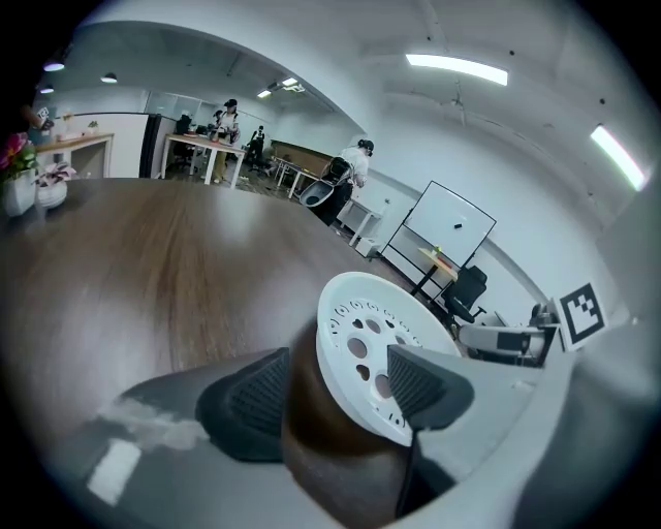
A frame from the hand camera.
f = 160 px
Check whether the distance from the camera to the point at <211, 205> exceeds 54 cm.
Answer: no
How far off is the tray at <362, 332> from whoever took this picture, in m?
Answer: Maybe 0.182 m.
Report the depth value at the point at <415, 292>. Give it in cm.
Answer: Looks like 210.0 cm.
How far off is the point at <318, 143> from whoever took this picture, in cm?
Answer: Its depth is about 363.6 cm.
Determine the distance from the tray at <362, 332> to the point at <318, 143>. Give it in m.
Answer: 5.042 m
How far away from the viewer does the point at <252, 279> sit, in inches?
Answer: 6.9 in or so.
